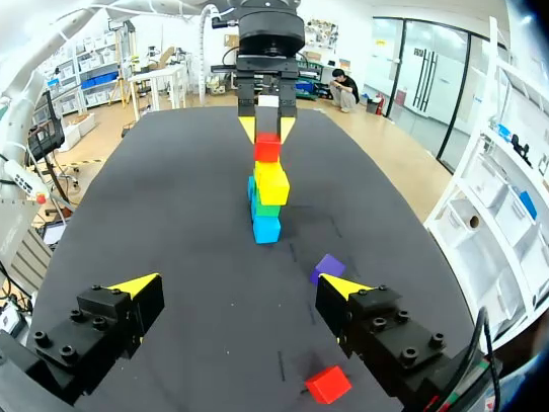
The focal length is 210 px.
<question>With y measured upward from the image's bottom edge, is the y of the small matte blue cube near 266,227 less than the y of the red cube near 268,144?</question>
<answer>yes</answer>
<question>Were the photo printed and hung upside down on a wall, which of the red cube near 268,144 or the small matte blue cube near 266,227 would be seen nearer the ceiling?</question>
<answer>the small matte blue cube</answer>
